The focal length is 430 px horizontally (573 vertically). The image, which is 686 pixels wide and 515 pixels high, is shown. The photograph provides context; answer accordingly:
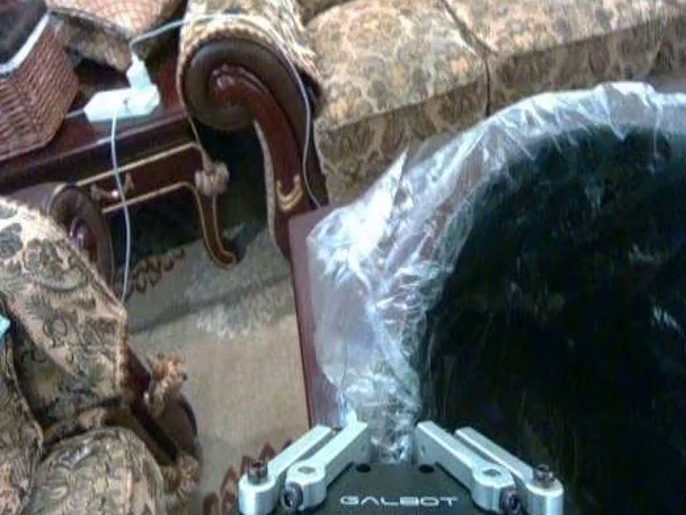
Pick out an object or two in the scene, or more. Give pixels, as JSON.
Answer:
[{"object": "clear plastic liner", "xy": [371, 282]}]

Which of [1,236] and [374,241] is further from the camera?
[1,236]

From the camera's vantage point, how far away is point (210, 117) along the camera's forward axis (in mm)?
1211

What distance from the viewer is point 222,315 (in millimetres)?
1521

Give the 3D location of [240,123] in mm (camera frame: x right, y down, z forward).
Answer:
(-292, -287, 1248)

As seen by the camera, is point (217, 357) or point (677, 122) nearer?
point (677, 122)

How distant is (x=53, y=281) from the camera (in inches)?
30.27

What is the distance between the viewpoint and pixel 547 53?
48.58 inches

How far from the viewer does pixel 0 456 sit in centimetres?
70.5

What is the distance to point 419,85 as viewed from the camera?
4.113 feet

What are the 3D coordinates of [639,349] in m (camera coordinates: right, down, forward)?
(0.207, 0.048, 0.286)

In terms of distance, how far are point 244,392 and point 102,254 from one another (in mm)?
545

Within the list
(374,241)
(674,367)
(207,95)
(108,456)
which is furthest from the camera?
(207,95)

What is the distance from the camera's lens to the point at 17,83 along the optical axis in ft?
3.945

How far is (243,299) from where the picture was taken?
154.0cm

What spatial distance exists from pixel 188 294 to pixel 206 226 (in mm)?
220

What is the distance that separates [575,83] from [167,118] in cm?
123.7

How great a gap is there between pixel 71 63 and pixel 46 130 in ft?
1.116
